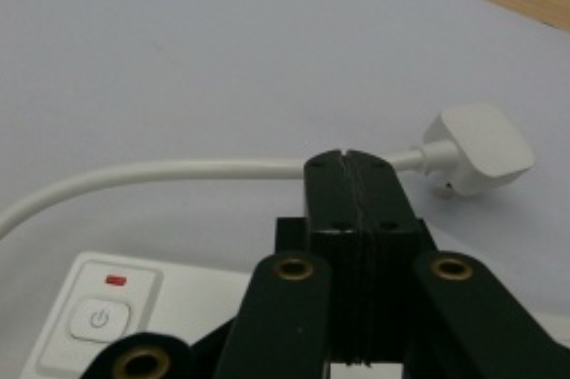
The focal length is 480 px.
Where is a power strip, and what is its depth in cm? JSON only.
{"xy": [125, 295], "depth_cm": 15.7}
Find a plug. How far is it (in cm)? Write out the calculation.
Pixel: (475, 149)
Opposite edges: (438, 119), (504, 184)
Span in the image = √((504 − 438)² + (184 − 119)²) = 93 px
Real span ≈ 3.8 cm
Depth = focal length × real span ÷ span in the image = 480 × 3.8 ÷ 93 = 19.6 cm
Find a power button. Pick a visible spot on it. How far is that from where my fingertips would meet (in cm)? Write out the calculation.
Where the fingertips would meet: pixel (341, 187), depth ≈ 11.2 cm
Power button: pixel (98, 318), depth ≈ 15.2 cm
Forward = object depth − fingertip depth = 15.2 − 11.2 = 4.0 cm
Right of the fingertips ≈ -7.4 cm
Down from the fingertips ≈ 4.4 cm
Straight-line distance = √(forward² + right² + down²) = √(4.0² + (-7.4)² + 4.4²) = 9.5 cm
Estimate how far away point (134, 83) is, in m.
0.261
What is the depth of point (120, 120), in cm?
24.2
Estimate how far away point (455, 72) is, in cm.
27.8
